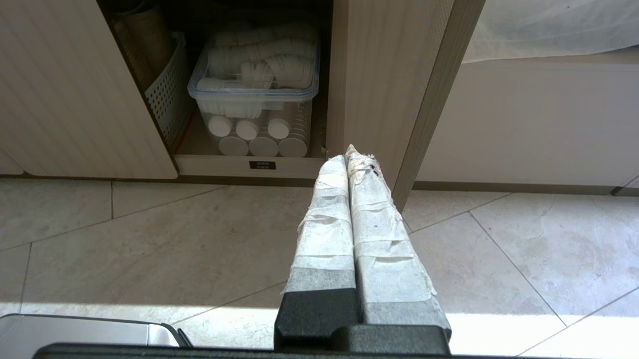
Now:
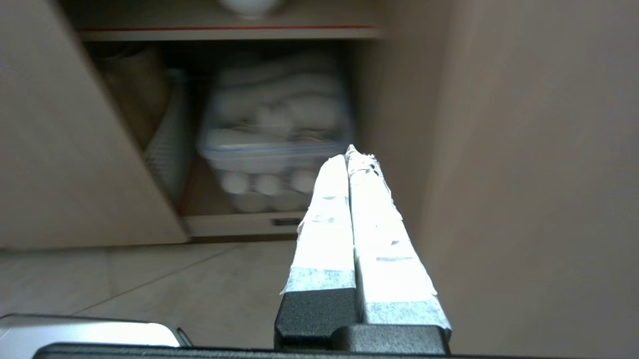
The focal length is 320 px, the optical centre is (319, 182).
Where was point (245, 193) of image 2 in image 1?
[228, 137]
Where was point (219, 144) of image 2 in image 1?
[206, 87]
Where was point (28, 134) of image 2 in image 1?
[52, 61]
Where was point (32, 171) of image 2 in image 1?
[53, 97]
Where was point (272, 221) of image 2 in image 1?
[250, 164]
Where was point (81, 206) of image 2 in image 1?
[90, 134]
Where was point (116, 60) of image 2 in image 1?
[126, 15]
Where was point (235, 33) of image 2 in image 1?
out of view
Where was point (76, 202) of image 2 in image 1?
[86, 130]
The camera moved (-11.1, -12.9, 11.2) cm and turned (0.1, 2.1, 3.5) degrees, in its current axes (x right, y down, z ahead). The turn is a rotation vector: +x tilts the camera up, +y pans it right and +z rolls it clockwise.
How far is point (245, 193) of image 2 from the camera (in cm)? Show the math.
In image 1: (228, 137)
Lens distortion: small
Corrected for the turn = (228, 137) rotated by (-0.1, -2.1, -3.5) degrees = (213, 143)
Shift in y = 143 − 193 = -50 px
Pixels from centre = 143 − 182 = -39 px
Depth = (focal length × move down − pixels from centre × move ahead) / shift = (320 × (-12.9) − (-39) × 11.2) / (-50) = (-4128 − (-436.8)) / (-50) = -3691.2 / (-50) = 73.8 cm
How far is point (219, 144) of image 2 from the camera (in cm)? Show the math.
In image 1: (206, 87)
Lens distortion: small
Corrected for the turn = (206, 87) rotated by (-0.1, -2.1, -3.5) degrees = (187, 94)
Shift in y = 94 − 144 = -50 px
Pixels from centre = 94 − 182 = -88 px
Depth = (focal length × move down − pixels from centre × move ahead) / shift = (320 × (-12.9) − (-88) × 11.2) / (-50) = (-4128 − (-985.6)) / (-50) = -3142.4 / (-50) = 62.8 cm
